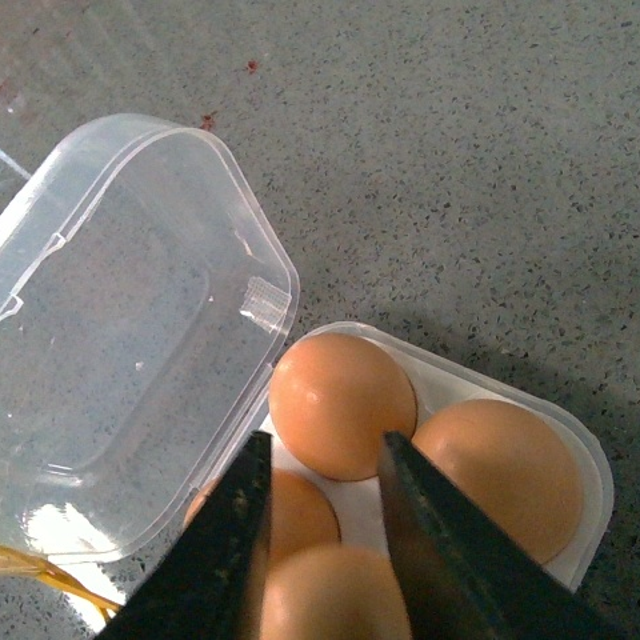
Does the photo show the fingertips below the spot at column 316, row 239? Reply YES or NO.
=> YES
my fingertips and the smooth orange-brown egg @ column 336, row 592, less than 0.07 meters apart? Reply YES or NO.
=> YES
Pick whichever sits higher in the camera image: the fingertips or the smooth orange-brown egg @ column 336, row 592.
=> the fingertips
